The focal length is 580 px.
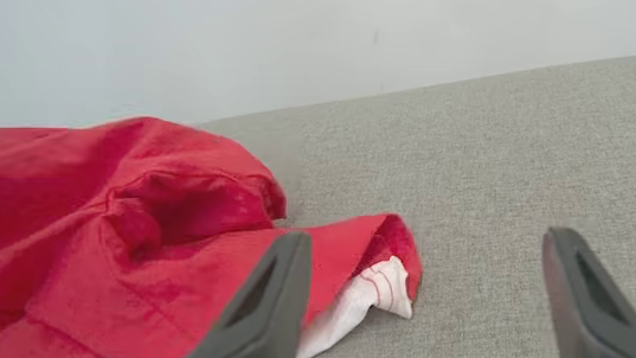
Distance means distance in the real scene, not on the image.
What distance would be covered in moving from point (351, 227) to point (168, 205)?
0.256 ft

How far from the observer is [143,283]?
0.236 metres

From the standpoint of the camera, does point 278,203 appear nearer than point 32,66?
Yes

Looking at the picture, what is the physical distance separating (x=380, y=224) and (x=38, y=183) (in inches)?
5.60

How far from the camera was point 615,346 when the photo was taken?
0.075m

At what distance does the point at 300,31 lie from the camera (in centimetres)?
66.1

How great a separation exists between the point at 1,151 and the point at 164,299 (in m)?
0.102

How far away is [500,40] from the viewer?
60.6 cm

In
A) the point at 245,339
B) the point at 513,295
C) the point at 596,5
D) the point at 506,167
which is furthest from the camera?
the point at 596,5

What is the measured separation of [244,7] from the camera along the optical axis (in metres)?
0.665

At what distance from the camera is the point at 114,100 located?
761 mm

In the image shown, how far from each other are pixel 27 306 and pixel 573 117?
290mm

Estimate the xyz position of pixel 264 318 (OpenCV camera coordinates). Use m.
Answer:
(-0.008, 0.021, 0.090)

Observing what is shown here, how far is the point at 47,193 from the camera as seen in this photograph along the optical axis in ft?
0.886

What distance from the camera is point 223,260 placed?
0.245 meters

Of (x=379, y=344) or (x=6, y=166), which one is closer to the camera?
(x=379, y=344)

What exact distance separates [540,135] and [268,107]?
43.9 cm

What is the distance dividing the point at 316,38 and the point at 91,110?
29.7 centimetres

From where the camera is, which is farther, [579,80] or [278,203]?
[579,80]

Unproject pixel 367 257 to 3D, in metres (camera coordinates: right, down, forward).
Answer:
(0.021, 0.033, 0.246)

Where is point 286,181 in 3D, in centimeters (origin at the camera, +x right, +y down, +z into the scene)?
(-1.8, 0.2, 35.5)

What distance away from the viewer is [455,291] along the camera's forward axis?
230 mm

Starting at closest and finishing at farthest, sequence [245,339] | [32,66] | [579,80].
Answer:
[245,339]
[579,80]
[32,66]
